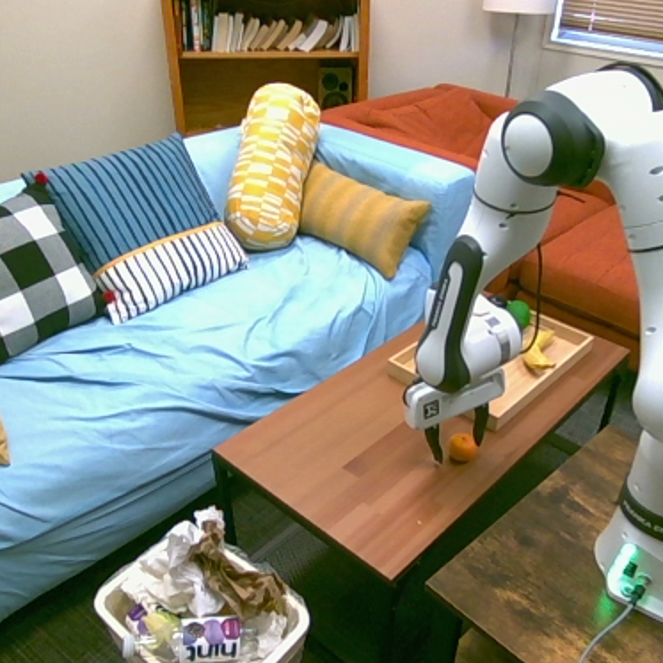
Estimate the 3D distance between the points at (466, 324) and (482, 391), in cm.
29.1
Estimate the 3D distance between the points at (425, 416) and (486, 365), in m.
0.196
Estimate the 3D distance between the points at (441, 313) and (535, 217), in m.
0.190
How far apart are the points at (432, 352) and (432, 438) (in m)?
0.259
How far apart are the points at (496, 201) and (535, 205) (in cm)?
5.1
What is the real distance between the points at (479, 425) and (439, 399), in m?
0.124
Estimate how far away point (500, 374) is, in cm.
126.9
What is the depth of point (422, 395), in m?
1.212
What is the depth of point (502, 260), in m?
0.967
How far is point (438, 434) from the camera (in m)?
1.274
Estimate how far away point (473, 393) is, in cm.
126.6
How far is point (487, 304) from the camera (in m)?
1.126
